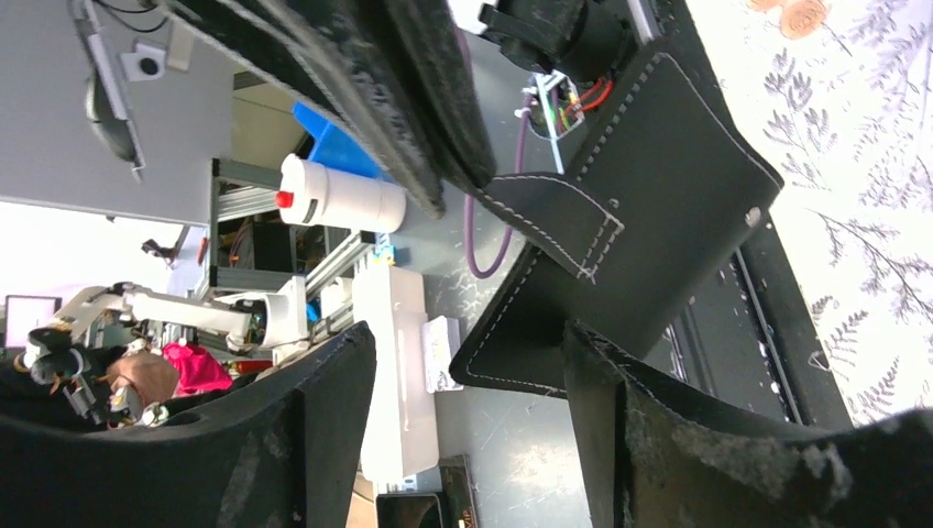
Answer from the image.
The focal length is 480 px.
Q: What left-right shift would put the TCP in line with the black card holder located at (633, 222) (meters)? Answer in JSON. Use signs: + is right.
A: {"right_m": 0.047}
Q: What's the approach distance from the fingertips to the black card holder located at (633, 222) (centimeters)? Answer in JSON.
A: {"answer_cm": 1.4}
